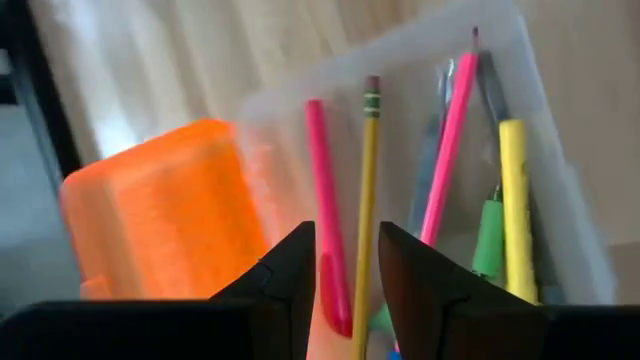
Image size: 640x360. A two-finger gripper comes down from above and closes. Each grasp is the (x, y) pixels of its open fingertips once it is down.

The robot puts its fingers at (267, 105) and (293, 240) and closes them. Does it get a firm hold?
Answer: Yes

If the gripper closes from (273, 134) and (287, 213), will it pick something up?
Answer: No

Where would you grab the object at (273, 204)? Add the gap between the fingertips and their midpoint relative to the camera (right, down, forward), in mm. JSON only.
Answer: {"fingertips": [[261, 105], [280, 242]], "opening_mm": 78, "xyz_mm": [-29, -4, 184]}

